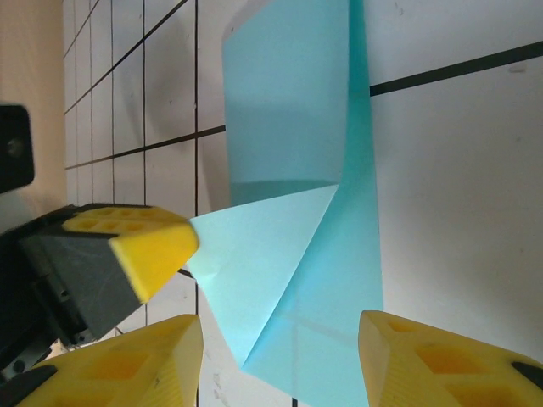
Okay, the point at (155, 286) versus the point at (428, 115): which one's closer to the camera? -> point at (428, 115)
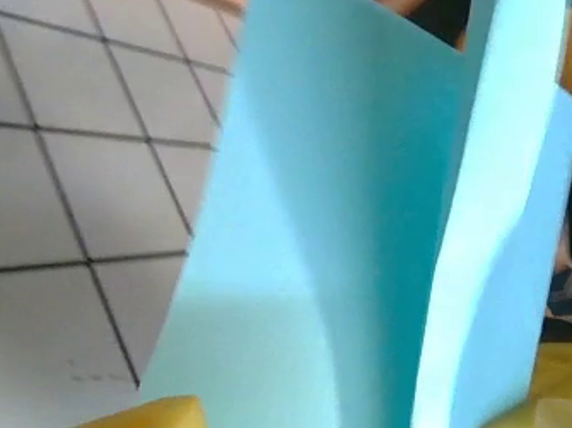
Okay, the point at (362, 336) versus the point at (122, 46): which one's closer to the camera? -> point at (362, 336)
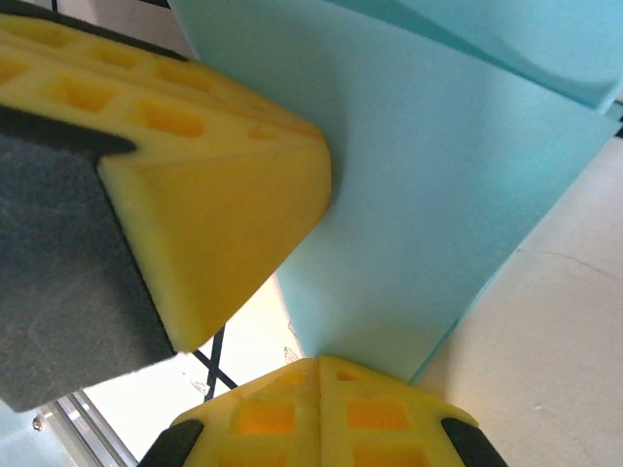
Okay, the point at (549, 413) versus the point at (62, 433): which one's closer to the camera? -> point at (549, 413)
